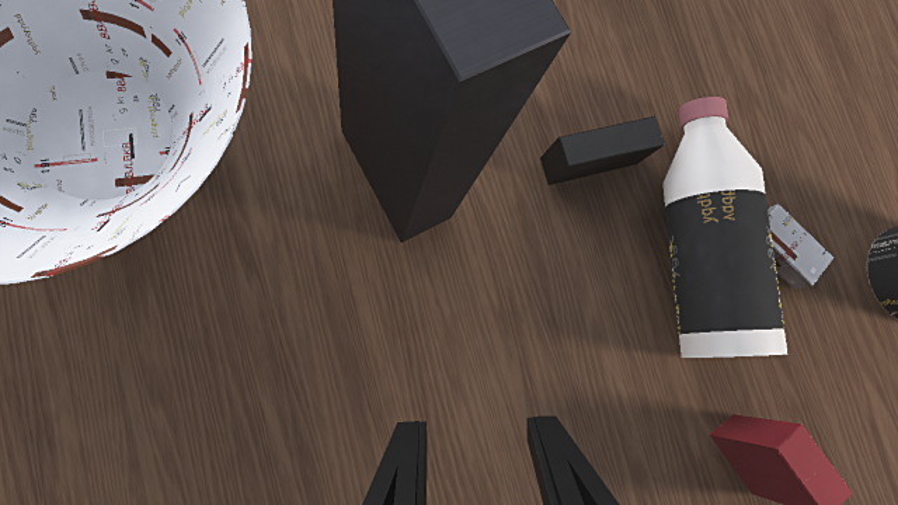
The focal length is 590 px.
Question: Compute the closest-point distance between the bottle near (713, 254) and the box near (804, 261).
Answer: Roughly 8 mm

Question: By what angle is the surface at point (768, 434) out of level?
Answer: Roughly 90 deg

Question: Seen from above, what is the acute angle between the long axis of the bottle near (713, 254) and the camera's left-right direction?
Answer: Roughly 88 deg

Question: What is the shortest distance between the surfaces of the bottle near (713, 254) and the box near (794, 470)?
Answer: Roughly 39 mm

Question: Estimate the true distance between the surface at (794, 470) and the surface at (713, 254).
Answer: Roughly 129 mm

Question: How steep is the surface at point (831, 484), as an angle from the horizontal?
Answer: Roughly 0 deg

